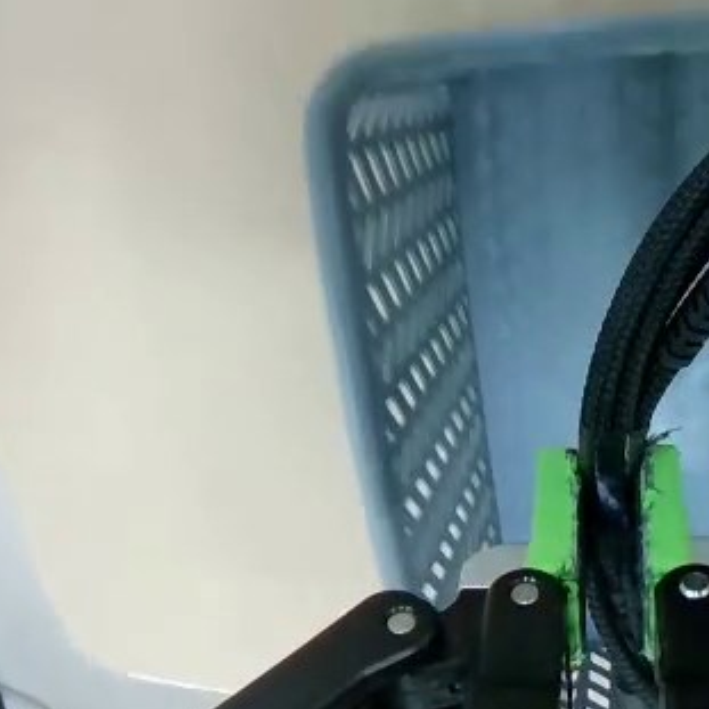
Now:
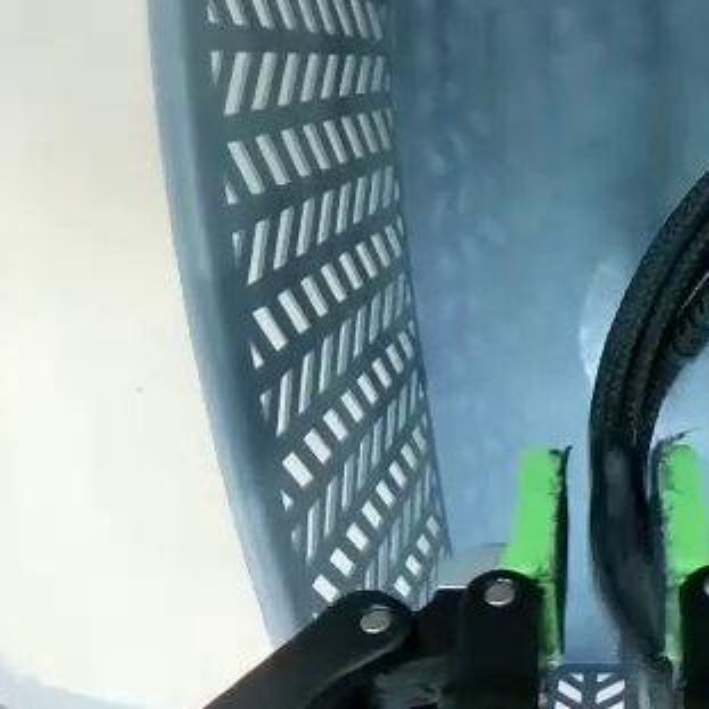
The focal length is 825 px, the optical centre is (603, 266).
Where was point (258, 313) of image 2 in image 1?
[389, 406]
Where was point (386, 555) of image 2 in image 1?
[464, 563]
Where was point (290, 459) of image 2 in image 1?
[410, 505]
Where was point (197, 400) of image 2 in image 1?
[287, 437]
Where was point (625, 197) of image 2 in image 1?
hidden
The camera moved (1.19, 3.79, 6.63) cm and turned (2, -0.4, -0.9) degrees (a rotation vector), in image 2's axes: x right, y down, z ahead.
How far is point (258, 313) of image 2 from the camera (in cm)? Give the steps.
Match in image 1: (389, 406)
Lens distortion: too large to triangulate
Depth ≈ 16.5 cm
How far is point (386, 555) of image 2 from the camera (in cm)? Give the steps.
Match in image 1: (464, 563)
Lens distortion: too large to triangulate
Depth ≈ 23.3 cm
